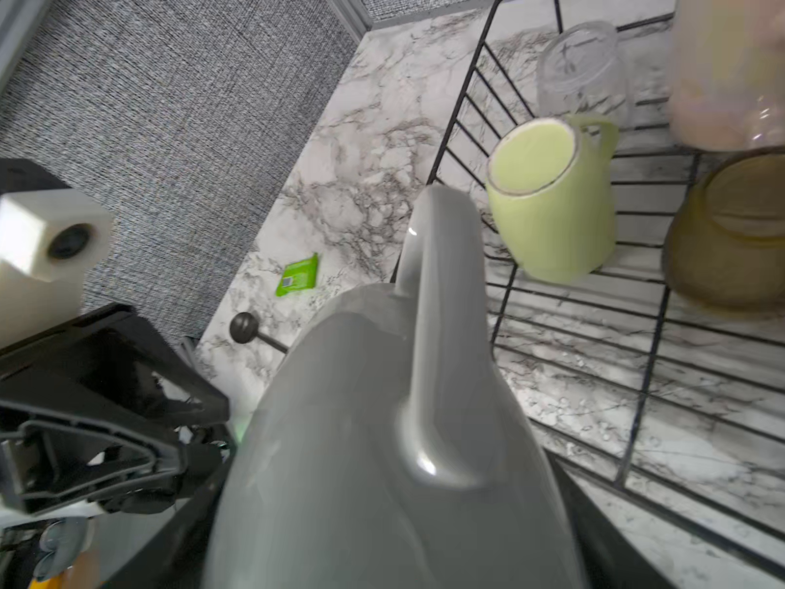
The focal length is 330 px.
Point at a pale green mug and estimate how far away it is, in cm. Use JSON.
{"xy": [547, 178], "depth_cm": 20.1}
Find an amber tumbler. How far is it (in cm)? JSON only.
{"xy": [756, 231], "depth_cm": 15.5}
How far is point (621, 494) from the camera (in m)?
0.228
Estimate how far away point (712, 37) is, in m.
0.186
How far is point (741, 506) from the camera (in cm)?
19.8
